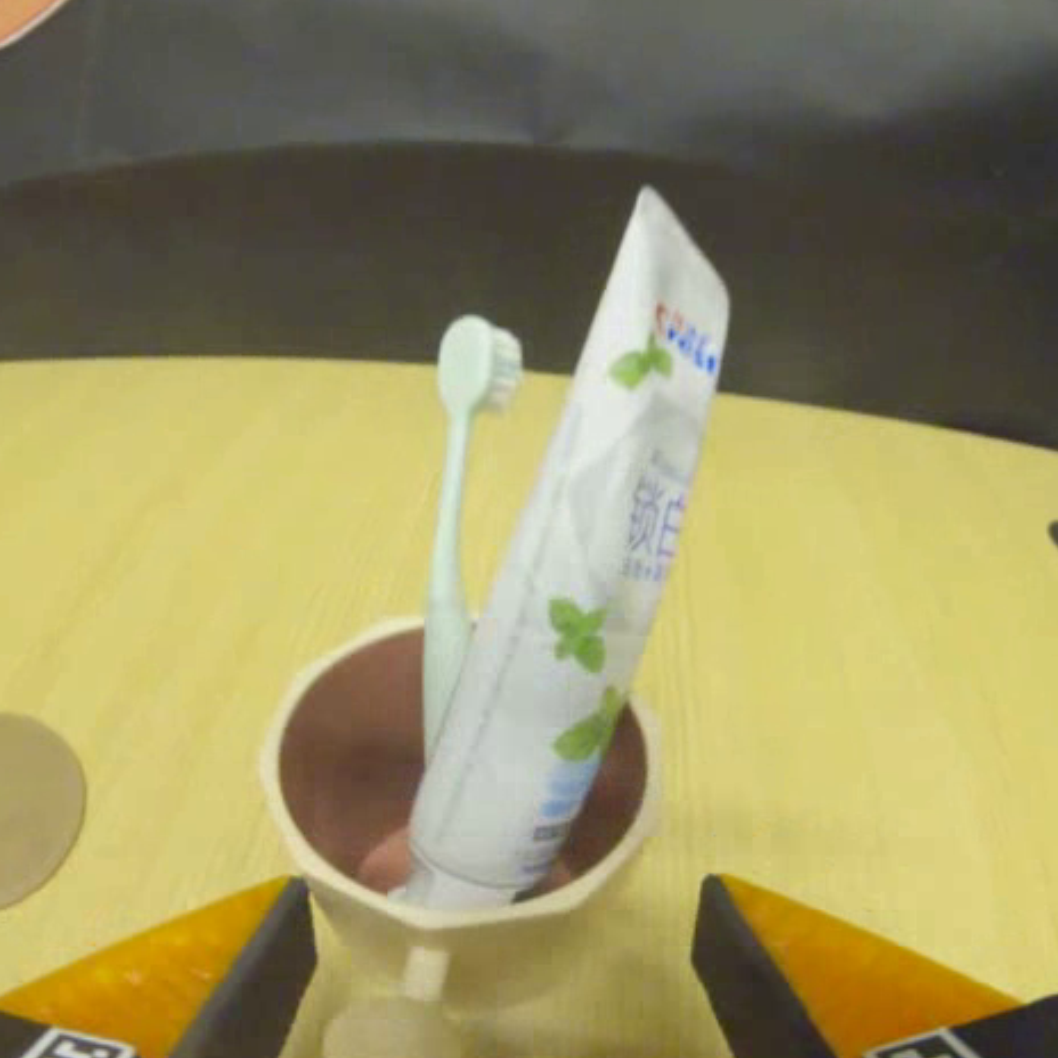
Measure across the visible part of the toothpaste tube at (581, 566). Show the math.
True size ≈ 2.7 cm
Opposite edges: (511, 541), (659, 594)
Size in pixels = √((659 − 511)² + (594 − 541)²) = 157 px
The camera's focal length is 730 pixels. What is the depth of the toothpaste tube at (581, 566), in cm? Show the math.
Distance from the camera = focal length × true size ÷ size in pixels = 730 × 2.7 ÷ 157 = 12.6 cm
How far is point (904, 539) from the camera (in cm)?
34.4
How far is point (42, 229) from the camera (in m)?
0.39
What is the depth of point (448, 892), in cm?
11.9
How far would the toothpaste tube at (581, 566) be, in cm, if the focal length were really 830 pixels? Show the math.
Distance from the camera = focal length × true size ÷ size in pixels = 830 × 2.7 ÷ 157 = 14.3 cm
